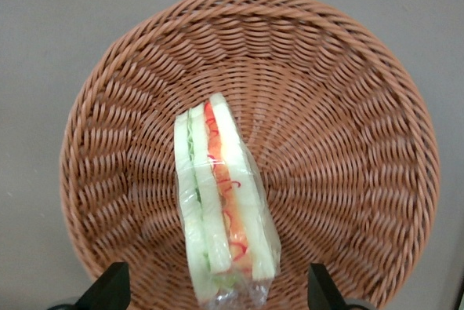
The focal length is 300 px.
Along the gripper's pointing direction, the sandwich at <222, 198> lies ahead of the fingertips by 3.3 cm.
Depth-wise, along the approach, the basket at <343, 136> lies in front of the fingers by 11.4 cm.
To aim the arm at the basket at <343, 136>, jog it 10.1 cm right and 6.5 cm up.
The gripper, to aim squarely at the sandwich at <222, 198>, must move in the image up.
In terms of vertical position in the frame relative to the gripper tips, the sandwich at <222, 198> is further up.
